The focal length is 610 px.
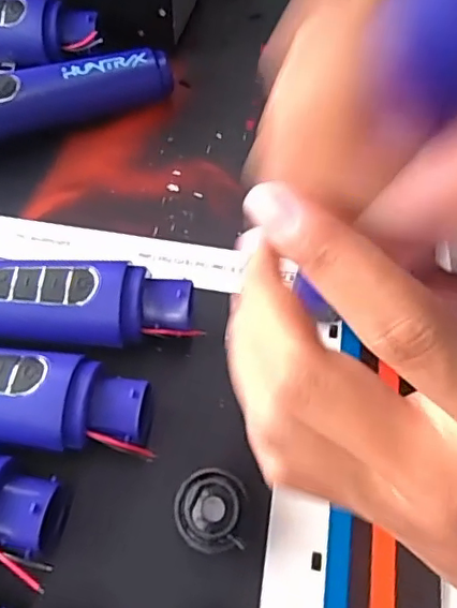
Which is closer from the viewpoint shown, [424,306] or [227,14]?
[424,306]

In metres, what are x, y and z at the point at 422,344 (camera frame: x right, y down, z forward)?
(0.044, 0.008, 0.143)

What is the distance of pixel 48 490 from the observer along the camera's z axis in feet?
0.813

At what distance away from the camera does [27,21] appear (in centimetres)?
33.2

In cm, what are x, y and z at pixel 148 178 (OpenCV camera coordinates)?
(-4.6, -7.3, 33.6)

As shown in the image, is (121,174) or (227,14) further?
(227,14)

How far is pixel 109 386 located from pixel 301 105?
6.36 inches

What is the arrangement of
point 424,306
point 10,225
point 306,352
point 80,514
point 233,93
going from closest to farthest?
point 424,306 → point 306,352 → point 80,514 → point 10,225 → point 233,93

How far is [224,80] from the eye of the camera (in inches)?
14.34

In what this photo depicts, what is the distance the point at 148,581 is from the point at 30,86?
0.813 feet

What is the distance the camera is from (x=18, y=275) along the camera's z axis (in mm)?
273

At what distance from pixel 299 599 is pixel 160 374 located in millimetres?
109

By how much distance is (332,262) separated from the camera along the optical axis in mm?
146

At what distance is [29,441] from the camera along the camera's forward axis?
256mm

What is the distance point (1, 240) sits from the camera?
321 mm

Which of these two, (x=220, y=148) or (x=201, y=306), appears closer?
(x=201, y=306)

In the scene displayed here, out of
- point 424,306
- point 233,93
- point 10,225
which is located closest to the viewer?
point 424,306

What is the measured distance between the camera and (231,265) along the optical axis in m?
0.316

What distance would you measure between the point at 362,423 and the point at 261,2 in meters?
0.321

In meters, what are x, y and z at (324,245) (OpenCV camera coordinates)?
(0.023, -0.015, 0.146)

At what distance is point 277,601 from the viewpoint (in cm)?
26.1

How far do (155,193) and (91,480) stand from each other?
14.9cm

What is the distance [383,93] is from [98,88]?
0.763ft
